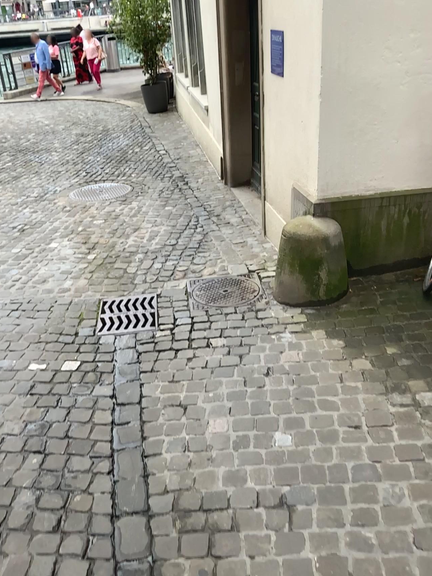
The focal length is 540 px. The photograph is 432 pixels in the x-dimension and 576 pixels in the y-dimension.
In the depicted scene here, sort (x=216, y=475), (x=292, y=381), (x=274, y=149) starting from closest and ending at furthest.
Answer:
(x=216, y=475) < (x=292, y=381) < (x=274, y=149)

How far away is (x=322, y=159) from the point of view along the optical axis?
3192 mm

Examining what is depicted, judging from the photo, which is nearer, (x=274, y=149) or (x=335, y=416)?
(x=335, y=416)

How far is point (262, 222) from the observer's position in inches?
189

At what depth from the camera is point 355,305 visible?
3.22 meters

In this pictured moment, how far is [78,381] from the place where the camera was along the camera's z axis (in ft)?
9.07

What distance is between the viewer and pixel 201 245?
14.6 feet

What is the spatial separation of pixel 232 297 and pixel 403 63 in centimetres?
171

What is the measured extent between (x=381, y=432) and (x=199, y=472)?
0.75m

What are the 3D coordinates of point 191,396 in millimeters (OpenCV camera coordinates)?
(-116, 517, 2569)

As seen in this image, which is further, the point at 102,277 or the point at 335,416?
the point at 102,277

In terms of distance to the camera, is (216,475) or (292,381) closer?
(216,475)

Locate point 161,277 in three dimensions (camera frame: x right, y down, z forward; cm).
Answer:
(-40, -7, 393)

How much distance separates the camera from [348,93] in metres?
3.03

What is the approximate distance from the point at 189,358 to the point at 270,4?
2.33 meters

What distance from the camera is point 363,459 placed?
2.08 metres

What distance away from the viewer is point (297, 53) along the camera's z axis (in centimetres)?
322

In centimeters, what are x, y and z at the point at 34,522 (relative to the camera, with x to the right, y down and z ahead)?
(-65, 84, 192)

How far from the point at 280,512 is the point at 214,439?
473 mm

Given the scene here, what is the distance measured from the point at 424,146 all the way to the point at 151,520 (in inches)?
102

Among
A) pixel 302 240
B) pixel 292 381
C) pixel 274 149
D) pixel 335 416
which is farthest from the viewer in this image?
pixel 274 149

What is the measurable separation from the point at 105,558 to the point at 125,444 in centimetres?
57

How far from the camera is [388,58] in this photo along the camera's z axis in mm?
2979
